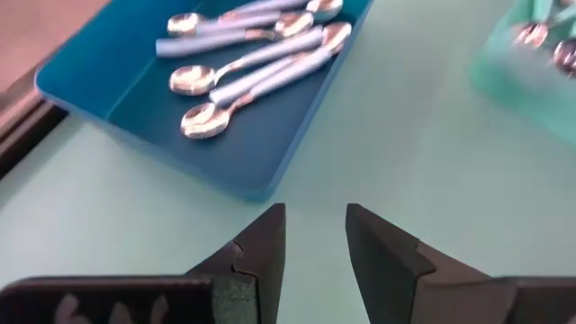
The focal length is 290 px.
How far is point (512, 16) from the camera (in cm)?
25.2
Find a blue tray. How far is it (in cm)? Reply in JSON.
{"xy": [103, 77], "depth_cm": 24.9}
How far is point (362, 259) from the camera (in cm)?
8.8
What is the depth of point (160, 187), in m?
0.244
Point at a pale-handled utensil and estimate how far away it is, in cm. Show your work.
Location: (194, 79)
Opposite edges: (170, 87), (321, 41)
Apparent size = √((321 − 170)² + (87 − 41)²) = 158 px
Real size ≈ 15.2 cm
Depth = focal length × real size / apparent size = 290 × 15.2 / 158 = 27.9 cm
